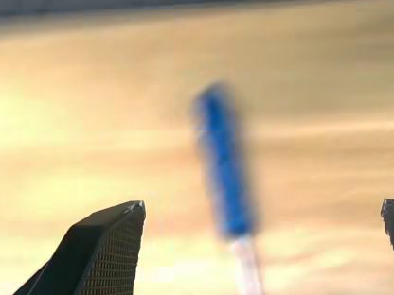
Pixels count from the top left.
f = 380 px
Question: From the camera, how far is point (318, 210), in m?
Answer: 0.180

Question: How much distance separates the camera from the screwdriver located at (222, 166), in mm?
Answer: 203

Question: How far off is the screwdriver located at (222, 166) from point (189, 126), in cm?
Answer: 3.4

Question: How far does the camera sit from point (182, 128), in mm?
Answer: 221

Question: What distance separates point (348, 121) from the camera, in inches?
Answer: 7.9

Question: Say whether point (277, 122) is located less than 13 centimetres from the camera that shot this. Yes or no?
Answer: no

